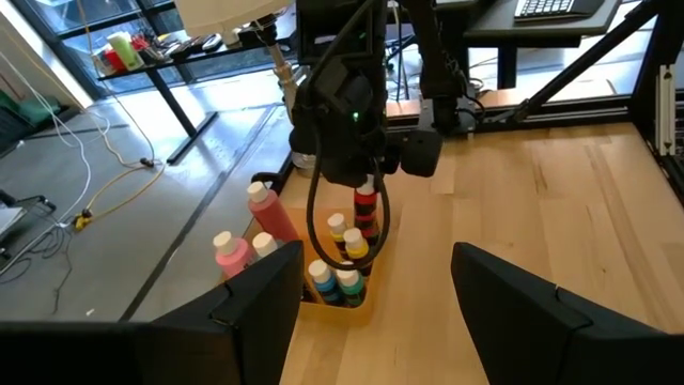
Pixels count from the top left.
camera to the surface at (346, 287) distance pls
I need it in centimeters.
47.4 cm
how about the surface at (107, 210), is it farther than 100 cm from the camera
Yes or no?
yes
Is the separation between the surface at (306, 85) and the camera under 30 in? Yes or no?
yes
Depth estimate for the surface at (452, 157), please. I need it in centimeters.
73.0 cm
